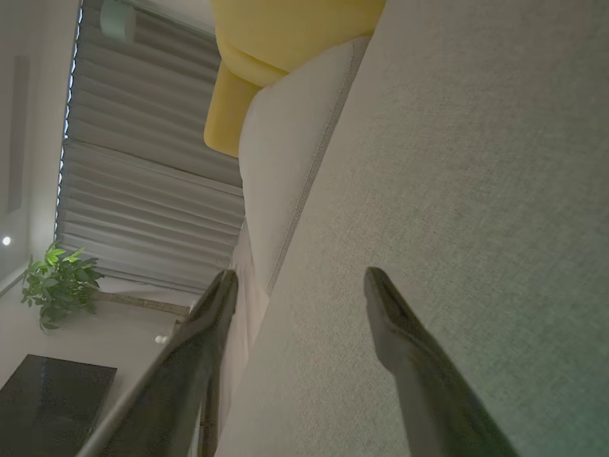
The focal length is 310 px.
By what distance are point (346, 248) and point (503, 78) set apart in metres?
0.144

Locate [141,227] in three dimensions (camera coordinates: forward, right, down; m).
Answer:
(3.756, -1.991, -0.011)

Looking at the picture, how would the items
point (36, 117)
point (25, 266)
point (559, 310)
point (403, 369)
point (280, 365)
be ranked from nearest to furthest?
1. point (403, 369)
2. point (559, 310)
3. point (280, 365)
4. point (36, 117)
5. point (25, 266)

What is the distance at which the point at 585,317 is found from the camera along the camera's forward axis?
0.100 metres

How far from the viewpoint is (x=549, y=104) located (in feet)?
0.439

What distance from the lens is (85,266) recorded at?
3.040m

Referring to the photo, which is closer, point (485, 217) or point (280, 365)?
point (485, 217)

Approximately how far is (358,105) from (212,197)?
363.1cm

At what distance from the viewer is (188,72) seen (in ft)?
10.902

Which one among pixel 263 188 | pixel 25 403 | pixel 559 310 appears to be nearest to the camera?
pixel 559 310

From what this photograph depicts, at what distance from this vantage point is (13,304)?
9.512 feet

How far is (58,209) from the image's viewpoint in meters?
3.484

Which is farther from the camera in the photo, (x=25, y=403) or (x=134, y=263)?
(x=134, y=263)

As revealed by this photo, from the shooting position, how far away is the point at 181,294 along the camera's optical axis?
403.7cm

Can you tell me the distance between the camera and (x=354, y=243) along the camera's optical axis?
0.794ft

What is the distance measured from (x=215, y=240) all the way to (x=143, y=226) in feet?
2.865

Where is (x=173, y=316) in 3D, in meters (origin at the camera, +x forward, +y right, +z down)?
(3.595, -1.558, 1.044)

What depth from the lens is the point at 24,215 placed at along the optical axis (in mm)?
3256

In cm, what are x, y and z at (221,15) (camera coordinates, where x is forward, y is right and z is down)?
(102.4, -26.3, -67.4)

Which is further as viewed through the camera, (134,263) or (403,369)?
(134,263)

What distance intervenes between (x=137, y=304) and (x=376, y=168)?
3.708 metres

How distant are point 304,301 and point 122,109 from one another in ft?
12.518

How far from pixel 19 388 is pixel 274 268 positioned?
9.115 ft
